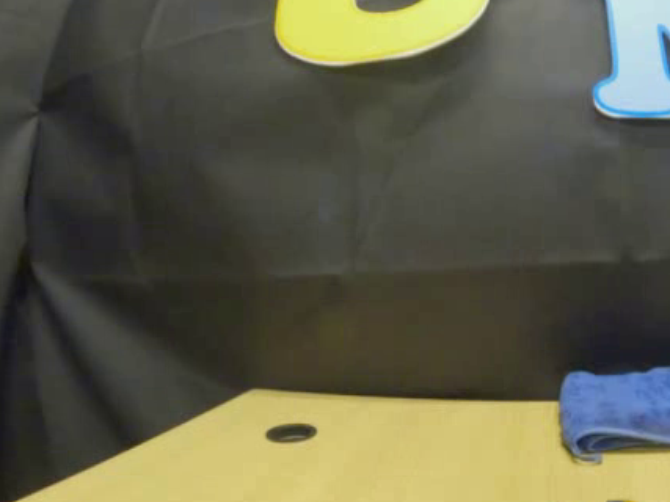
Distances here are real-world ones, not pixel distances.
Point (295, 226) to point (265, 458), how far?
=> about 13.2 inches
Give the depth of point (265, 458) relative to the camera.
=> about 18.5 inches
Answer this for the image: point (295, 226) closer to the camera than point (590, 140)? (yes/no)
=> no
If I'm looking through this camera, how far away is point (546, 291)?
=> about 21.6 inches
